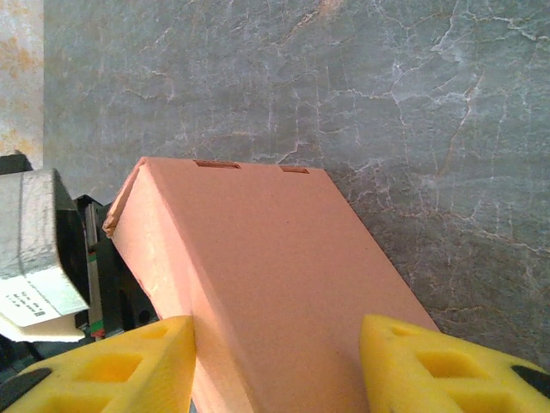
What depth does the camera see pixel (x=104, y=135) at?
Answer: Around 14.8 inches.
I'm wondering how far pixel (x=47, y=96) is from pixel (x=104, y=135).
Answer: Around 9.4 inches.
Distance from camera: which is greater, pixel (x=85, y=181) or pixel (x=28, y=178)?
Answer: Pixel (x=85, y=181).
